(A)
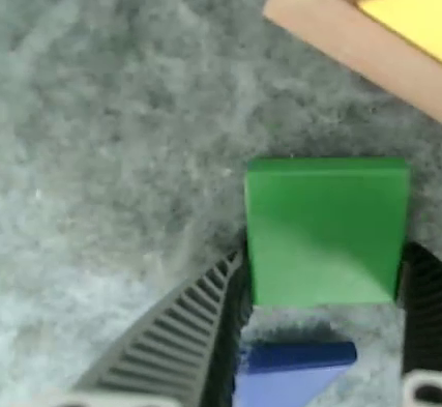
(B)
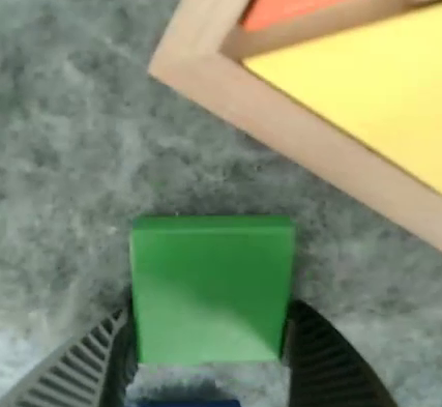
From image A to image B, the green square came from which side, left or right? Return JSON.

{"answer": "right"}

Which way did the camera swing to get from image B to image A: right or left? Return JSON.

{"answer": "left"}

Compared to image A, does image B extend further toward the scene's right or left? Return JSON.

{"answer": "right"}

